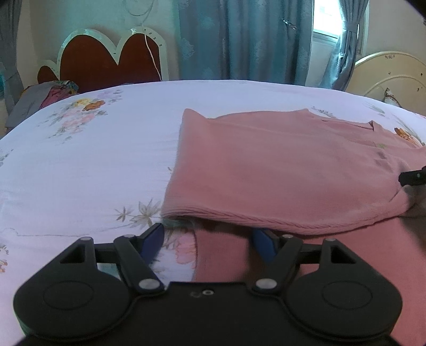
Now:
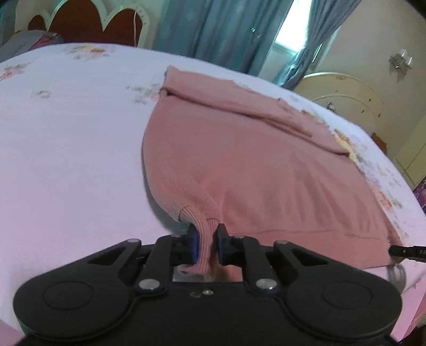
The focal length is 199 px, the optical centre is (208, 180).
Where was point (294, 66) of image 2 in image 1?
[342, 54]
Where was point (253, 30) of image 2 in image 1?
[286, 21]
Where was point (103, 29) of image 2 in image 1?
[117, 63]
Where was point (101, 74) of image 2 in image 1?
[79, 178]
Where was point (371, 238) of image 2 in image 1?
out of view
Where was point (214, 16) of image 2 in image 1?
[236, 16]
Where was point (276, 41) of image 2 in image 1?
[314, 29]
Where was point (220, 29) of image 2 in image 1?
[248, 30]
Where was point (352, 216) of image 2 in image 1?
out of view
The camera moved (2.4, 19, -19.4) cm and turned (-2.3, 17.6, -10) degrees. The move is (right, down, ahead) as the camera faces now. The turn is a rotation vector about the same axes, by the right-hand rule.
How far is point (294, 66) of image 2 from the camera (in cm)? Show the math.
Match in image 1: (342, 54)
Lens distortion: too large to triangulate
Estimated depth ≈ 132.4 cm
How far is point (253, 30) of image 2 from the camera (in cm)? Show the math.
Match in image 1: (286, 21)
Lens distortion: too large to triangulate
Estimated depth ≈ 113.7 cm
